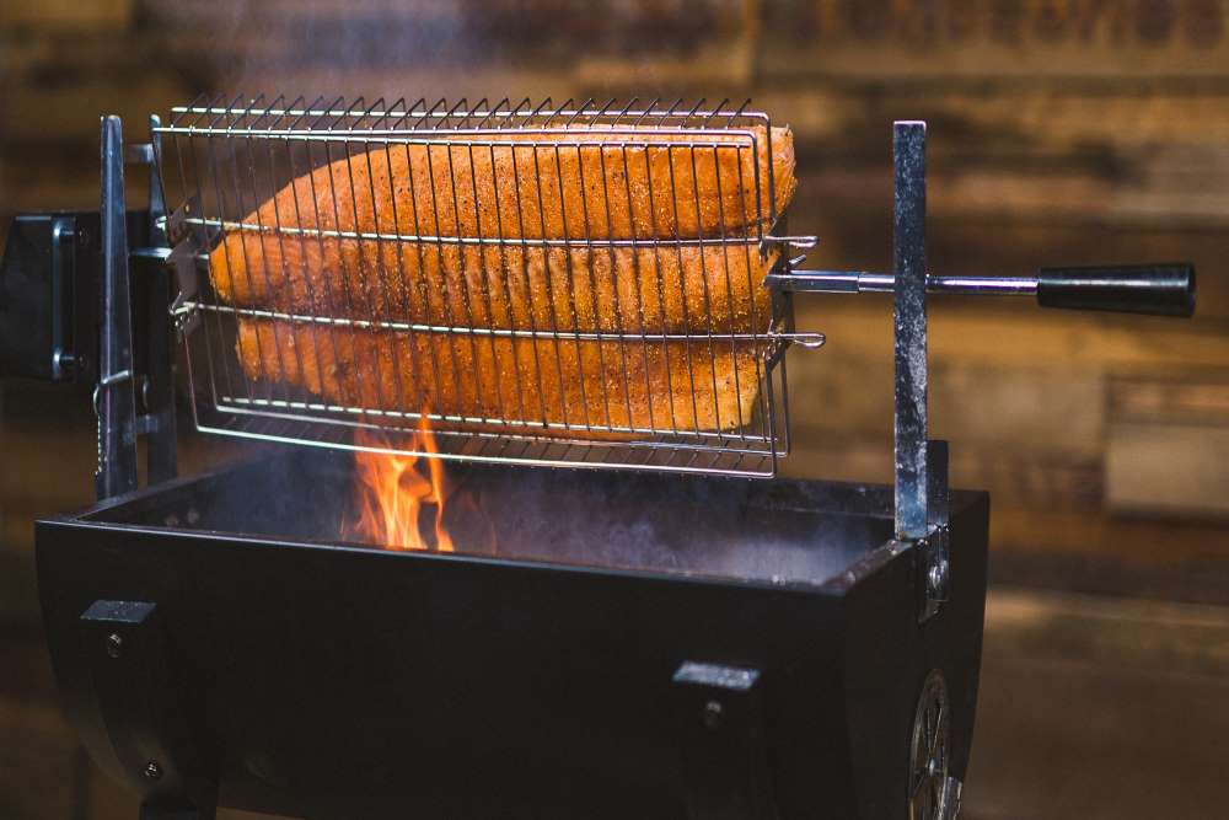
the wire grill basket real-world length:
0.47 meters
the black handle grip width:
0.03 meters
bigger object the metal basket frame | the vertical metal bracket at column 914, row 376:
the metal basket frame
est. length of the salmon fillet at column 519, row 210:
0.41 meters
